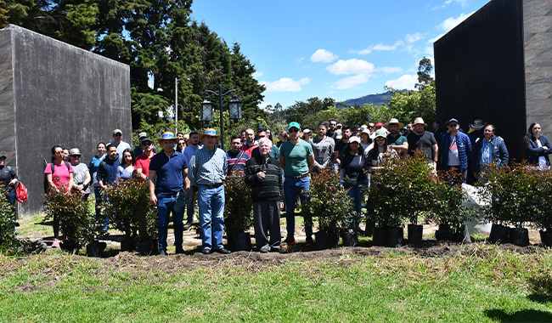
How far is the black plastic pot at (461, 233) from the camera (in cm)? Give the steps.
Edges: (452, 238), (470, 238)
Physical size ≈ 26.2 cm
Size in the image = 470 − 452 = 18 px
Focal length ≈ 430 px
Distance = focal length × physical size ÷ size in the image = 430 × 26.2 ÷ 18 = 625.9 cm
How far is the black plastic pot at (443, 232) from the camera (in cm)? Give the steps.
Edges: (434, 233), (452, 233)
Physical size ≈ 26.4 cm
Size in the image = 452 − 434 = 18 px
Distance = focal length × physical size ÷ size in the image = 430 × 26.4 ÷ 18 = 630.7 cm
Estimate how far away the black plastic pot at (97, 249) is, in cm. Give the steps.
Edges: (86, 246), (106, 246)
Physical size ≈ 31.6 cm
Size in the image = 106 − 86 = 20 px
Distance = focal length × physical size ÷ size in the image = 430 × 31.6 ÷ 20 = 679.4 cm
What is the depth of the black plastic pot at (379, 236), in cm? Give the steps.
Edges: (379, 227), (379, 246)
Physical size ≈ 28.7 cm
Size in the image = 246 − 227 = 19 px
Distance = focal length × physical size ÷ size in the image = 430 × 28.7 ÷ 19 = 649.5 cm
